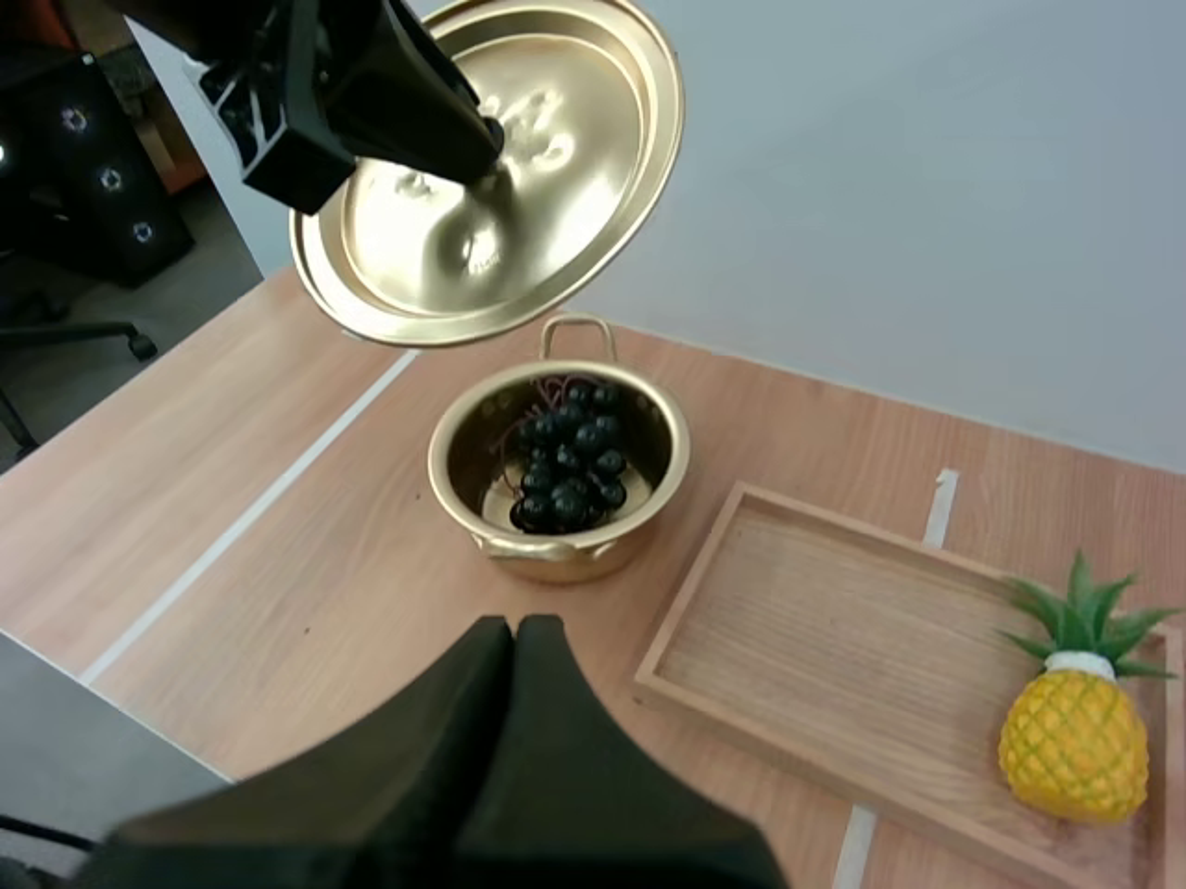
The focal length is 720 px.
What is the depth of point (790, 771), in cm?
37.6
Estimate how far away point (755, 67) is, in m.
0.432
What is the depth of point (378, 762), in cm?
6.5
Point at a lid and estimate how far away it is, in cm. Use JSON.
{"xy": [414, 258], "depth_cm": 30.0}
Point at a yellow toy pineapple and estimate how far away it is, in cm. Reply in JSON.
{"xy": [1072, 754], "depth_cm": 31.6}
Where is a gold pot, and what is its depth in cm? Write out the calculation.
Location: (467, 476)
Edge pixels: (491, 378), (641, 546)
Size in the image = √((641 − 491)² + (546 − 378)²) = 225 px
True size ≈ 15.7 cm
Depth = focal length × true size / size in the image = 720 × 15.7 / 225 = 50.2 cm
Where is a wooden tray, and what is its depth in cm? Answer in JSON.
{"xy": [829, 639], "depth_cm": 42.0}
